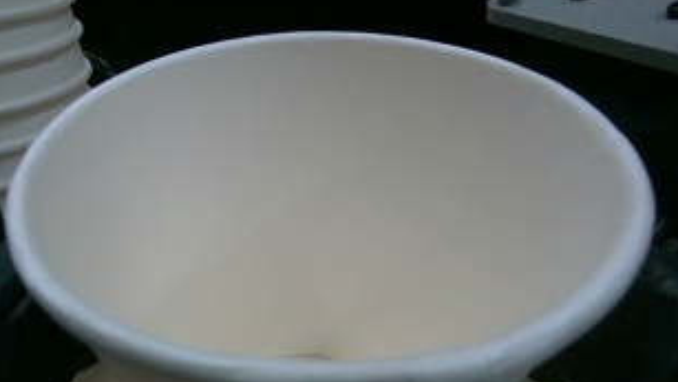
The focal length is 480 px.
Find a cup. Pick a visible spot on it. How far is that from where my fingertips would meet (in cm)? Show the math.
Where the fingertips would meet: at (310, 215), depth: about 11.4 cm
Cup: at (332, 217), depth: about 11.0 cm
Forward = object depth - fingertip depth = 11.0 - 11.4 = -0.4 cm
Right of the fingertips: about 0.5 cm
Down from the fingertips: about 0.0 cm
Distance = sqrt(forward^2 + right^2 + down^2) = sqrt((-0.4)^2 + 0.5^2 + 0.0^2) = 0.6 cm
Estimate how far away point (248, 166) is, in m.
0.103
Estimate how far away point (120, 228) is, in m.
0.086
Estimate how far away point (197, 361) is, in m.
0.045
